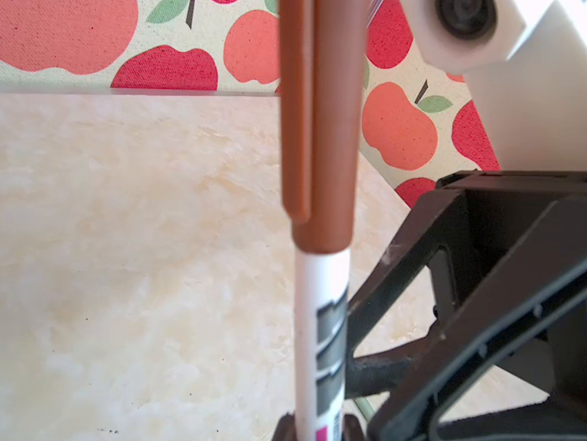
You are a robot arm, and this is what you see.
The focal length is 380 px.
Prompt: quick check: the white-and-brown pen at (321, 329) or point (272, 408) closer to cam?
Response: the white-and-brown pen at (321, 329)

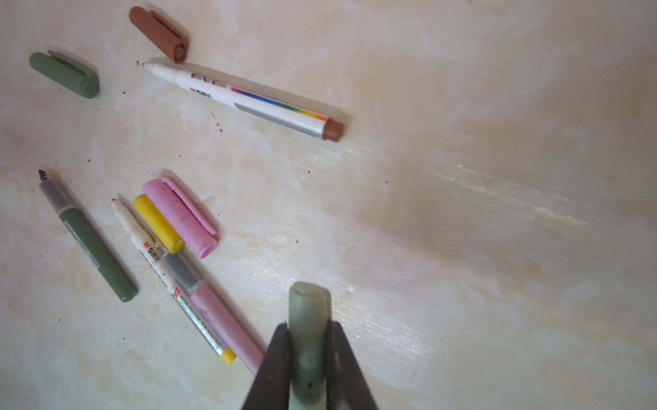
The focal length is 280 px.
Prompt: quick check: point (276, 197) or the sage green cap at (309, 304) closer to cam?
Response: the sage green cap at (309, 304)

